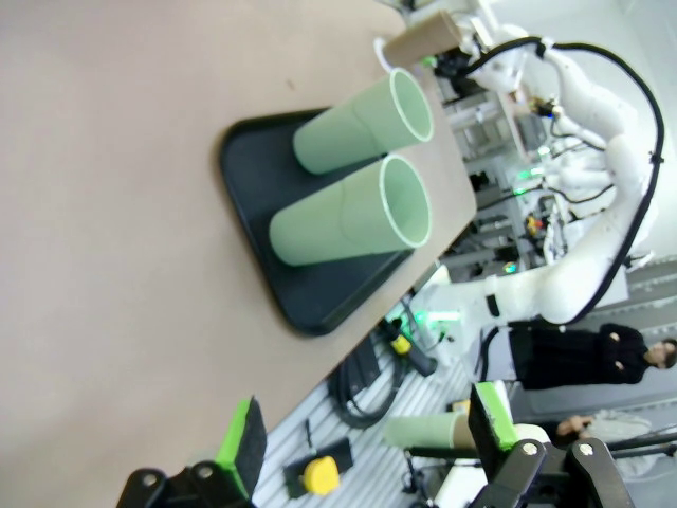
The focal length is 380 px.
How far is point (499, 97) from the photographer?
1.774m

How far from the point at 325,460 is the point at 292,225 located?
1.302 ft

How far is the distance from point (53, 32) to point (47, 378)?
311mm

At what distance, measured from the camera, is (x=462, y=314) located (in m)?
0.881

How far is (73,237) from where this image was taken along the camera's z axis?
0.851ft

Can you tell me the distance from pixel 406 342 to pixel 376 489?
1.045 feet

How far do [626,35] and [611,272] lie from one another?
14.034ft

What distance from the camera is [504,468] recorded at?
83 mm

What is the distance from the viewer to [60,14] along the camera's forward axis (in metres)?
0.249

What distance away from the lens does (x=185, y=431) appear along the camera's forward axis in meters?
0.303

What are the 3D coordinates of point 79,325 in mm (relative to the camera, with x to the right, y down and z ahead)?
(-202, 51, 252)

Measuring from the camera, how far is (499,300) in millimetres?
828

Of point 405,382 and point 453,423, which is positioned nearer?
point 453,423

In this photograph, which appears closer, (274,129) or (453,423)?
(274,129)

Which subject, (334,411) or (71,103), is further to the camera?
(334,411)

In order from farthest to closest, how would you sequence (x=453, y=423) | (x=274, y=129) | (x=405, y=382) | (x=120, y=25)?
(x=405, y=382) → (x=453, y=423) → (x=274, y=129) → (x=120, y=25)

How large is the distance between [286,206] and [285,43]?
0.256 metres

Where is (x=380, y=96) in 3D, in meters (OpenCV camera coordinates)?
(0.044, -0.168, 0.374)

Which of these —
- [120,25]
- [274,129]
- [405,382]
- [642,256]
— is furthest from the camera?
[642,256]

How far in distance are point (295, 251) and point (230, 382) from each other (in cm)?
15.0

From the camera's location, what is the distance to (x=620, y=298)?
1808 millimetres

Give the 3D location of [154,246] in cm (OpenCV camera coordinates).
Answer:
(-16.2, -1.2, 31.6)

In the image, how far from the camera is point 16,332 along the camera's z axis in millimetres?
210
